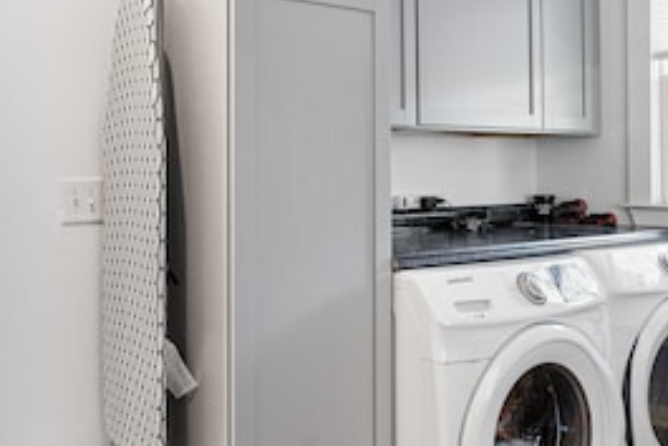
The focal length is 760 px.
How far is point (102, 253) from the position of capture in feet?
6.85

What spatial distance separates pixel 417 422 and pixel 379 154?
0.65 meters

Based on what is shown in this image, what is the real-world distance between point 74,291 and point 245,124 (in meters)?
0.78

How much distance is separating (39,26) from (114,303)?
77 centimetres

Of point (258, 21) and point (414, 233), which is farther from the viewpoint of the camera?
point (414, 233)

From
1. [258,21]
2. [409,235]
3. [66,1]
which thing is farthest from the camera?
[409,235]

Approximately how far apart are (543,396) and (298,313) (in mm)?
776

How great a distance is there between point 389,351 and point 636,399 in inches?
31.9

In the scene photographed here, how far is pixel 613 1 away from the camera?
9.80ft

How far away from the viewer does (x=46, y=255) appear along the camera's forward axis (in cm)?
202

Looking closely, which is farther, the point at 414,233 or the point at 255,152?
the point at 414,233

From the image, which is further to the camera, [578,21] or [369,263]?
[578,21]

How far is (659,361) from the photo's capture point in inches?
94.7

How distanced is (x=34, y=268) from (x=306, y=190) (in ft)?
2.63

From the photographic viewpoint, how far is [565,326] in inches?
80.7

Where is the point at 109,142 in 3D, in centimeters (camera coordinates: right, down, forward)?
(-61, -22, 200)

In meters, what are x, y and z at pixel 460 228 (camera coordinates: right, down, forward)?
(0.46, 0.01, 2.90)

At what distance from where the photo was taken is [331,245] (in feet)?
6.01

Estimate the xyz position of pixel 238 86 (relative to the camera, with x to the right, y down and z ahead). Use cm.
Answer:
(-21, -30, 164)

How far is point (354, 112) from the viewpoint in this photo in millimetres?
1859

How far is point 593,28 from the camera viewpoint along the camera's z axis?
3.03 m

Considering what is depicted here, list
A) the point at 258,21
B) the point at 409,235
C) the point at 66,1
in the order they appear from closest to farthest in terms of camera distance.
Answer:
1. the point at 258,21
2. the point at 66,1
3. the point at 409,235

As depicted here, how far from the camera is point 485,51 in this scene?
2.68 metres
